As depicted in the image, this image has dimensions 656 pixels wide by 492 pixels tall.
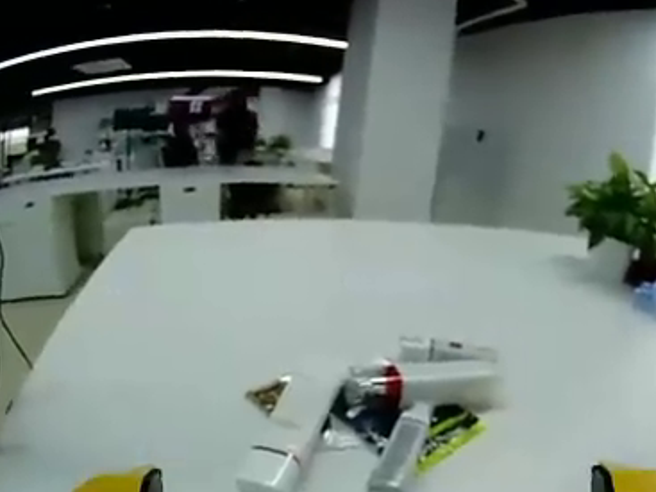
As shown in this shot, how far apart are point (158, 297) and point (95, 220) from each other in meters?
2.739

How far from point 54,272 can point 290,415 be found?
98.76 inches

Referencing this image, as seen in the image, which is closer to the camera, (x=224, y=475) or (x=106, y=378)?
(x=224, y=475)

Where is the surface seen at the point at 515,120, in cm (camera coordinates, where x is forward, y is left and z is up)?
(280.9, -153.3, 112.0)

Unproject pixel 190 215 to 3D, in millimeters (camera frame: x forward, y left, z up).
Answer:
(2282, 866, 213)

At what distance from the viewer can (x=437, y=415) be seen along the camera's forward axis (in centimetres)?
33.9

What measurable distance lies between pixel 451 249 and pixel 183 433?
0.867 meters

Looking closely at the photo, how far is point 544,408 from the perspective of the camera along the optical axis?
1.147 ft

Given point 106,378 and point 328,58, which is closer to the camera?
point 106,378

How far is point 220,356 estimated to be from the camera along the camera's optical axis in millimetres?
428

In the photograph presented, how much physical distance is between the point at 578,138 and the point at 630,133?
17.23 inches

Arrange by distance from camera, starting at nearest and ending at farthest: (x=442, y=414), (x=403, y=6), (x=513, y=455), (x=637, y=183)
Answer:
(x=513, y=455) < (x=442, y=414) < (x=637, y=183) < (x=403, y=6)

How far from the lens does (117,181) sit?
7.526 feet

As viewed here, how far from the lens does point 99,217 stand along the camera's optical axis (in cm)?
277.3

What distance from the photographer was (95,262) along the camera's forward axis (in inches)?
105.81

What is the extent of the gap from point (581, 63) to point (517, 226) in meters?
1.477

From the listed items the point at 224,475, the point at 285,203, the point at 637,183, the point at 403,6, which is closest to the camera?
the point at 224,475

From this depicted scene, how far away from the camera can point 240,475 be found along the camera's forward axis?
0.235 m

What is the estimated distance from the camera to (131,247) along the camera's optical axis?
84.7 cm

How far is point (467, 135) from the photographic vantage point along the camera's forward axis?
3365mm

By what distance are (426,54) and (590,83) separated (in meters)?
1.283

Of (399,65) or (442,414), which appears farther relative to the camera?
(399,65)

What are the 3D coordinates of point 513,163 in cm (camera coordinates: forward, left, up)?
(284.9, -151.6, 73.8)
